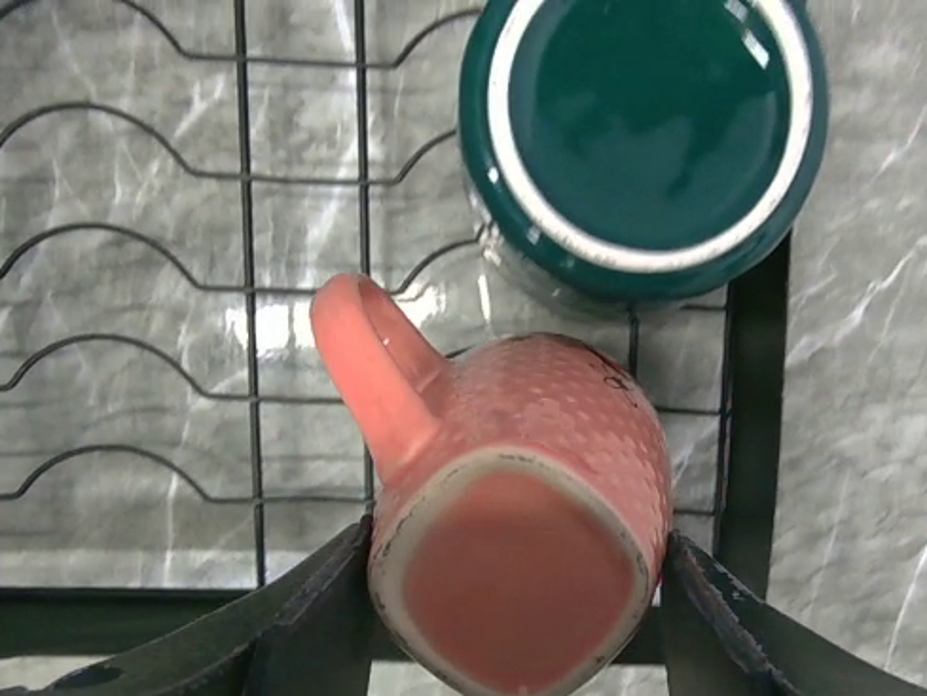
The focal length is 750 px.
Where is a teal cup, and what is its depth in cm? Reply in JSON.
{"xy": [641, 137], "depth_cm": 15.9}
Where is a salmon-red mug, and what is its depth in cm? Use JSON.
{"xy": [524, 511], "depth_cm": 11.6}
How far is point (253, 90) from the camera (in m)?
0.253
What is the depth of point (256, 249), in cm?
26.1
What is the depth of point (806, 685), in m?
0.076
